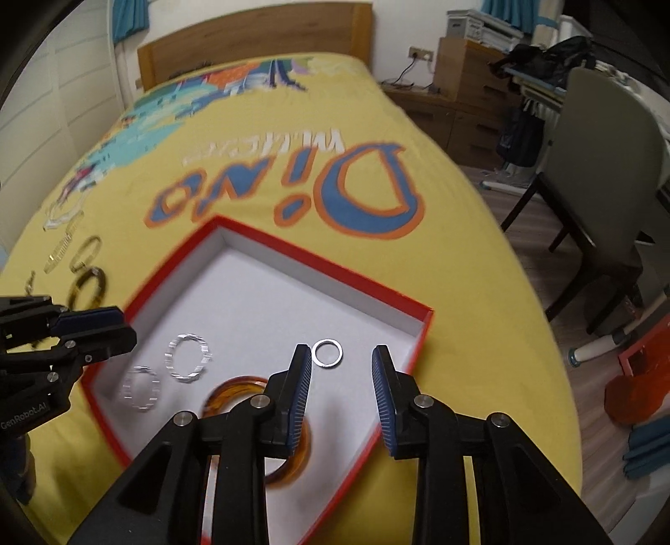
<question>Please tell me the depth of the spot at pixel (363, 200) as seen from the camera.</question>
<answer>About 276 mm from the camera.</answer>
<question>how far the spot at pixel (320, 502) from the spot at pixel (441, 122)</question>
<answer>1639 mm or so.</answer>
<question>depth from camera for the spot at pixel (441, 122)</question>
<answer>I'd say 1196 mm.</answer>
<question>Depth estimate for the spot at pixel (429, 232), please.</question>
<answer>Its depth is about 255 mm.</answer>
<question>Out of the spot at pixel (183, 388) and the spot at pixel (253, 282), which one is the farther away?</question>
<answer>The spot at pixel (253, 282) is further.</answer>
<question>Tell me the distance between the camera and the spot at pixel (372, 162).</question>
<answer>I'd say 331 mm.</answer>
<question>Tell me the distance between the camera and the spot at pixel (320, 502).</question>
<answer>It's 118 mm away.</answer>
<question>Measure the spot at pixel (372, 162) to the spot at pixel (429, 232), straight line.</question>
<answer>It comes to 147 mm.</answer>
